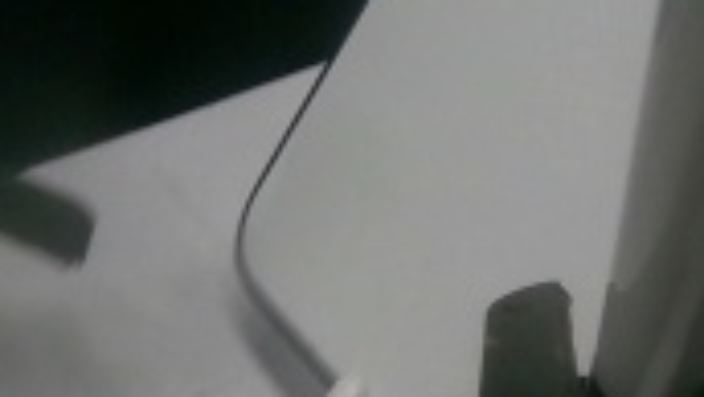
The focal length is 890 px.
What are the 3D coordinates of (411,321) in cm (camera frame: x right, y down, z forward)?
(1.8, 3.7, 26.8)

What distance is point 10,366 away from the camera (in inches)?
15.23

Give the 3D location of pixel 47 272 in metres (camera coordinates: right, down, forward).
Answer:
(-0.135, 0.035, 0.442)

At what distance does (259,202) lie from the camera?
0.360m

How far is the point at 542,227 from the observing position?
244 mm

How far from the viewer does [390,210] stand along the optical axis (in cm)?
29.7

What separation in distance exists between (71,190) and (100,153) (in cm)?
3.8

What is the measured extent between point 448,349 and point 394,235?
5.2 cm

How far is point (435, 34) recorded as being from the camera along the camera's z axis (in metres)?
0.319

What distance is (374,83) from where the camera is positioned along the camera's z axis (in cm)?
33.5

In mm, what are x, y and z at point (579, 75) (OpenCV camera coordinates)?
(66, -36, 258)

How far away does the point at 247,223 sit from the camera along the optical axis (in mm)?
361

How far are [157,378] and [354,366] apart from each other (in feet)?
0.359

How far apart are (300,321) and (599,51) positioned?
13.4cm

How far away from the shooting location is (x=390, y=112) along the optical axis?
0.320m

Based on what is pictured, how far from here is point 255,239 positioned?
35.3cm

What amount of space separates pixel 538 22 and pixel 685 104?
238 millimetres
